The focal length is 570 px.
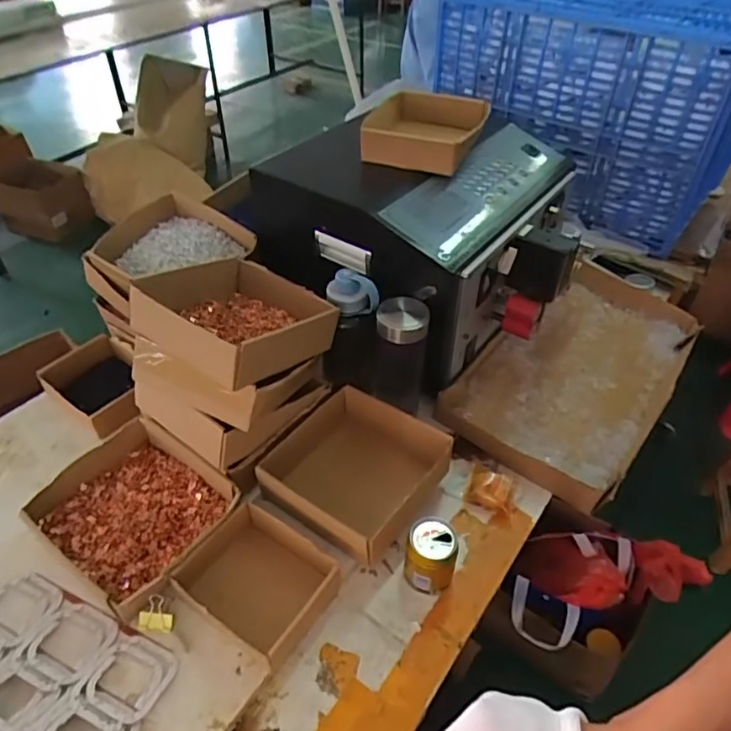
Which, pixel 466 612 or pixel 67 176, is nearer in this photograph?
pixel 466 612

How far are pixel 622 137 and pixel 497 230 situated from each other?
46.6cm

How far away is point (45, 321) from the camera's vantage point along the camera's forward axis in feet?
6.219

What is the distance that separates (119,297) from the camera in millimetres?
906

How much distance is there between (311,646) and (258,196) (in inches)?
25.18

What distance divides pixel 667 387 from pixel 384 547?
1.830 feet

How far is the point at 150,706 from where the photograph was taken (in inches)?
24.22

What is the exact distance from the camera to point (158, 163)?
2084 millimetres

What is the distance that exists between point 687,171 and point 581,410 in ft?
1.708

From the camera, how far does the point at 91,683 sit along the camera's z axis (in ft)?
2.054

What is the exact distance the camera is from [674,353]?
1.014m

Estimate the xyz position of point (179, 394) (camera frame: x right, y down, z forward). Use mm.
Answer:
(-243, 38, 745)

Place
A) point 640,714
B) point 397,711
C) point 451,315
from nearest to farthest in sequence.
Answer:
point 640,714, point 397,711, point 451,315

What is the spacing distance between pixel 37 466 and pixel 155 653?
14.24 inches

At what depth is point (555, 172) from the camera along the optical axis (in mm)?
927

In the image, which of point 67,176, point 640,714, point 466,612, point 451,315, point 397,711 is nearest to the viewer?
point 640,714

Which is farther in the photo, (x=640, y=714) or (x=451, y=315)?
(x=451, y=315)

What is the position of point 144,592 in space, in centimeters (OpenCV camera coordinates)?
(-25.5, 26.2, 65.8)

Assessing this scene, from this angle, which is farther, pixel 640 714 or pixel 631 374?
pixel 631 374

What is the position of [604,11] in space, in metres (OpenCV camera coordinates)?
(0.425, -0.629, 1.016)

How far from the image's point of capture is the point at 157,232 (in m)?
0.944

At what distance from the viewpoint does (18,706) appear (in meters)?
0.599

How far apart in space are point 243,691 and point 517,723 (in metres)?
0.395
